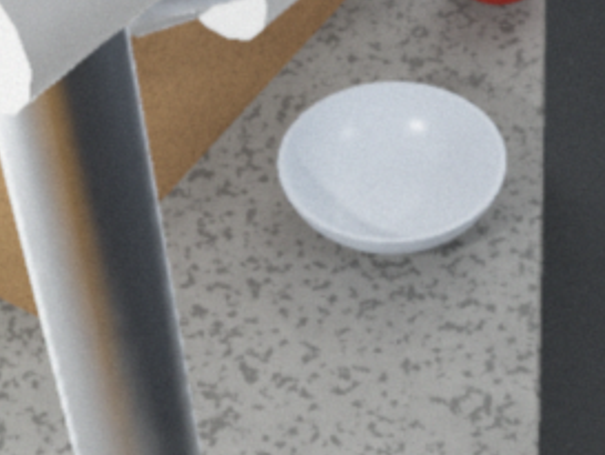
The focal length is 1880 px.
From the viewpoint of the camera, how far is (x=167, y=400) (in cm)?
69.4

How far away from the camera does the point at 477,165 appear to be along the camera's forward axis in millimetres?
1192

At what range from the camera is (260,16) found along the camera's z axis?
851mm

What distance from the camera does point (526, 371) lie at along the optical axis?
43.41 inches

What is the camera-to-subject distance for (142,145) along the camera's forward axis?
0.615 metres

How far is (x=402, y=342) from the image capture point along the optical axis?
112.1 cm
